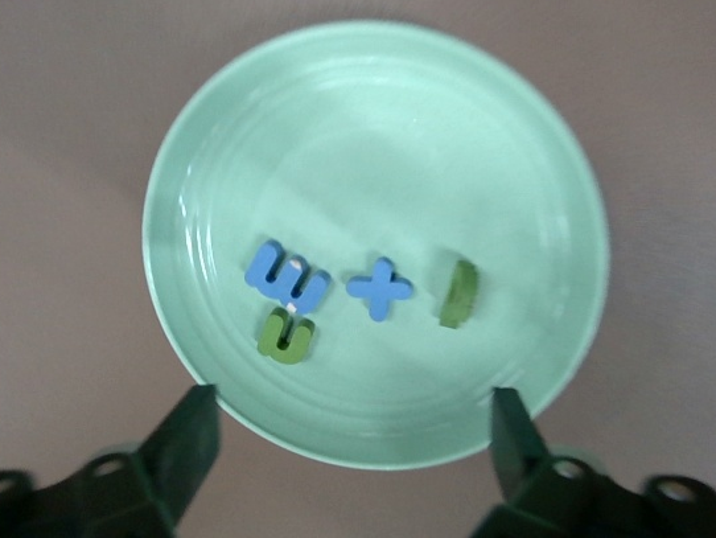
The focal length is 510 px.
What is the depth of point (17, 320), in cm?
27.9
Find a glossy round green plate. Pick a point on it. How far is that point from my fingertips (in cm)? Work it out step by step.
Where the fingertips would meet: pixel (353, 420), depth ≈ 16.4 cm
Glossy round green plate: pixel (488, 102), depth ≈ 21.0 cm
Forward = object depth − fingertip depth = 21.0 − 16.4 = 4.6 cm
Right of the fingertips ≈ 5.2 cm
Down from the fingertips ≈ -11.3 cm
Distance = √(forward² + right² + down²) = √(4.6² + 5.2² + (-11.3)²) = 13.3 cm
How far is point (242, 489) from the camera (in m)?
0.293
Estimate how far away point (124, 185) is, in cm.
25.2
